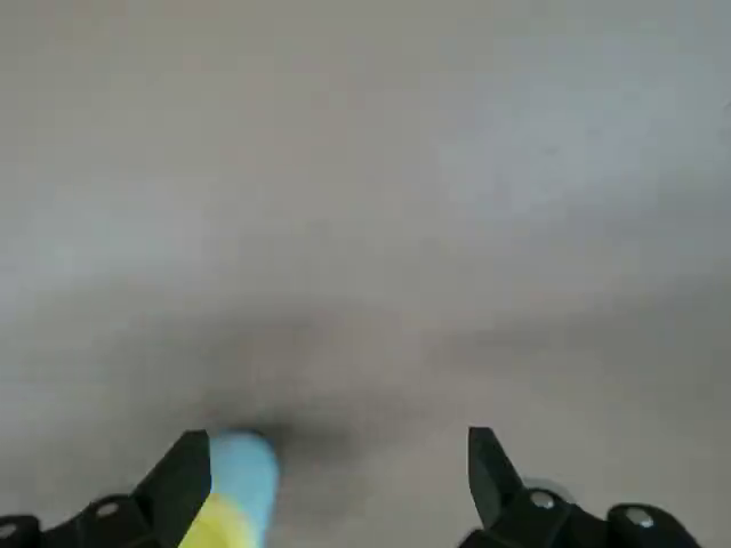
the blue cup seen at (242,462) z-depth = 28.7 cm
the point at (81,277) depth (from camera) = 31.2 cm
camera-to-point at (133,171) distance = 30.5 cm
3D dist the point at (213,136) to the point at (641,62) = 28.5 cm
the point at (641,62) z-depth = 28.2 cm
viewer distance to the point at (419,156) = 29.4 cm
